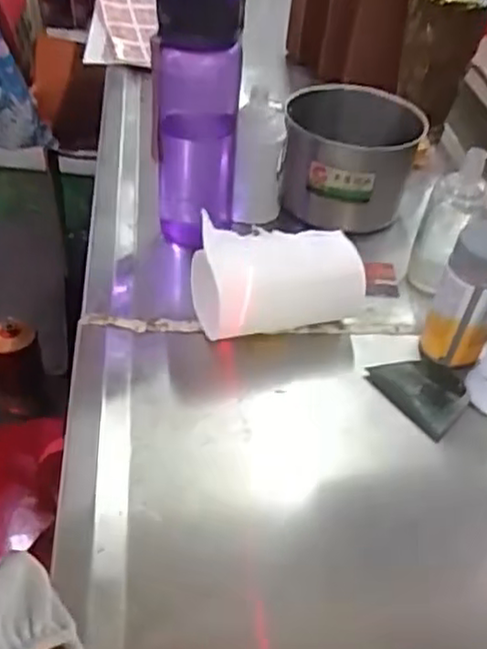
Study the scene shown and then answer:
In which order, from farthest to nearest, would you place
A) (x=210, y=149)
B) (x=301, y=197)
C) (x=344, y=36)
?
(x=344, y=36)
(x=301, y=197)
(x=210, y=149)

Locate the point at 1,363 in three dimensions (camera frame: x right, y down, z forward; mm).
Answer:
(-472, 84, 1331)

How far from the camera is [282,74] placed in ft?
3.728

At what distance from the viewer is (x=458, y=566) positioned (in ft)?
1.886

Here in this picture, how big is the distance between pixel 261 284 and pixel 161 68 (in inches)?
7.67

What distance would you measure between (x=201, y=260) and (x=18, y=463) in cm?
43.1

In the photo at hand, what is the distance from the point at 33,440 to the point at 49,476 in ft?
0.176

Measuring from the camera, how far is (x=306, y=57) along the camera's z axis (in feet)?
3.557

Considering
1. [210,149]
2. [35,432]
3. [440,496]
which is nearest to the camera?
[440,496]

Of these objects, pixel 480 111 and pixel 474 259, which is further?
pixel 480 111

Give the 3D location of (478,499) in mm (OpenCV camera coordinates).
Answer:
(198, 150, 560)

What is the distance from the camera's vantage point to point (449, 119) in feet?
3.084

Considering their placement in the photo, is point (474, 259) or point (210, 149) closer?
point (474, 259)

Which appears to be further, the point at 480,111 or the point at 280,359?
the point at 480,111

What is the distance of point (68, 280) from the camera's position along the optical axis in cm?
167.9

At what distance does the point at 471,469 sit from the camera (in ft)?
1.831

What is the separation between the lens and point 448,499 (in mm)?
569

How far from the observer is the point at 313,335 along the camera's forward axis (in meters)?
0.593

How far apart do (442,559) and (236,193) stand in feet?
1.334

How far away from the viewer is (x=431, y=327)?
569 mm

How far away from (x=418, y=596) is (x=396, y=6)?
723mm

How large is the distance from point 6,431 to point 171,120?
42.2 cm

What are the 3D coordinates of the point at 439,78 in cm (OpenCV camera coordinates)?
(22.7, -27.4, 85.9)
